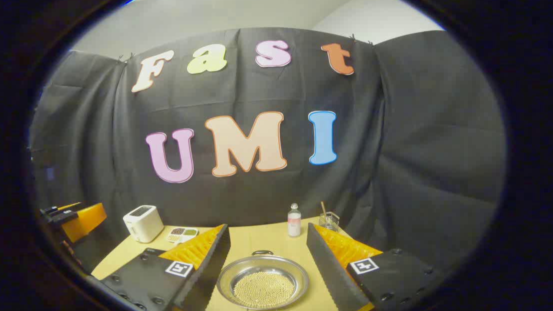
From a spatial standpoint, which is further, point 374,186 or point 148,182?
point 374,186

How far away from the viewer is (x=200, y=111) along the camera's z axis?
27.54 inches

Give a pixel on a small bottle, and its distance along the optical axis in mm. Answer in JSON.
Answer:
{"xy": [293, 221], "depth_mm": 663}

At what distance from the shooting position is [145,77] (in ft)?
1.841

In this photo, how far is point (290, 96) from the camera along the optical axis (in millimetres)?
775

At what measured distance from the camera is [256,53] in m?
0.721

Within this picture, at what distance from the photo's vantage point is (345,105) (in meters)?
0.839

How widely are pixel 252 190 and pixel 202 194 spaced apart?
258 mm

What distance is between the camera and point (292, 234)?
0.673m

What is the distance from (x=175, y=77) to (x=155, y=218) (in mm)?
861

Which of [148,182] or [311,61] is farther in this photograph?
[311,61]

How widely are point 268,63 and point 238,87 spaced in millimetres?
238

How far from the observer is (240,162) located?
2.469ft

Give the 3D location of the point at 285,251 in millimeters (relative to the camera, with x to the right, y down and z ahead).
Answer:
(44, 454, 562)

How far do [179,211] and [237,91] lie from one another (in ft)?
2.512

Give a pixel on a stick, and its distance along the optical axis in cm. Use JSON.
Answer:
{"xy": [324, 210], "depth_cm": 72.4}

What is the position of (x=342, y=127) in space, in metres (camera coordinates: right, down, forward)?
(0.371, -0.182, 0.843)

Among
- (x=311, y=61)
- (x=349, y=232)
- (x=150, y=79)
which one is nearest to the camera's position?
(x=150, y=79)

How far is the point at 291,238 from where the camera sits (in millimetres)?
660

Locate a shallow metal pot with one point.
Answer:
(263, 284)
